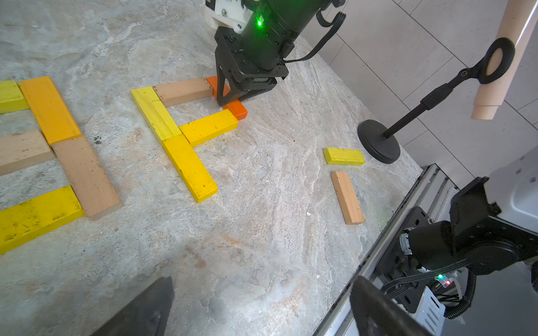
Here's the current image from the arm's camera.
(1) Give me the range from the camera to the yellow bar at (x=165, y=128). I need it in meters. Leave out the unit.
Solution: 0.254
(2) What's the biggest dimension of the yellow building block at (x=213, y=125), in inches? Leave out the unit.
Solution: 3.3
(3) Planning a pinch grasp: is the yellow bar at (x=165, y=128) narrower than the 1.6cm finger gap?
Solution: No.
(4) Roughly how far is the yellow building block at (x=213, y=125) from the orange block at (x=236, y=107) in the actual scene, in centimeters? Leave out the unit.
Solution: 5.7
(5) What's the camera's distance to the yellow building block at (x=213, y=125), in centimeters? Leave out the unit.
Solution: 28.5
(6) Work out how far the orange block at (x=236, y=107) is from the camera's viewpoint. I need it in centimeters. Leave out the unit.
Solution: 31.9
